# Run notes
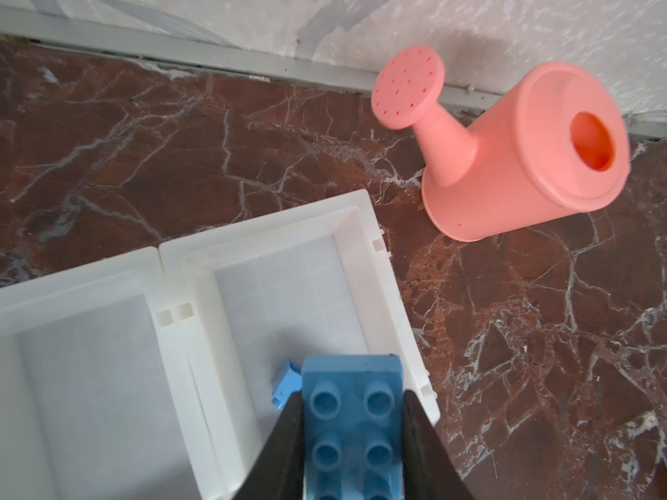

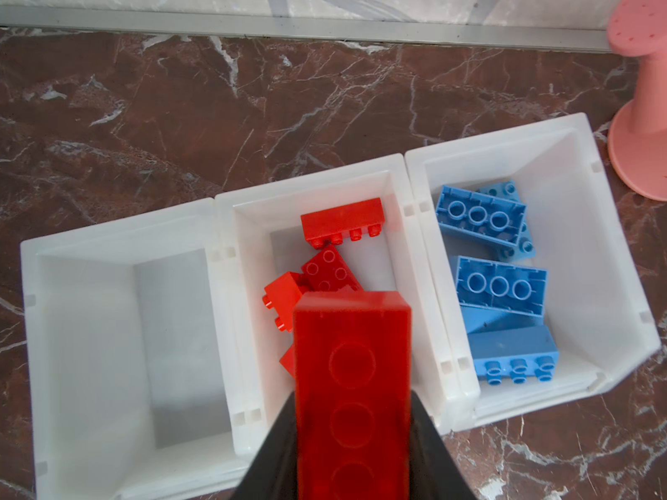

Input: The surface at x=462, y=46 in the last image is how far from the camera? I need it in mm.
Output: around 264 millimeters
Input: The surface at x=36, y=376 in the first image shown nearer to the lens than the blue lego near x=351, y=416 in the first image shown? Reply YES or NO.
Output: NO
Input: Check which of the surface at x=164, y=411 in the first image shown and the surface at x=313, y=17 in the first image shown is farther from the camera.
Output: the surface at x=313, y=17 in the first image shown
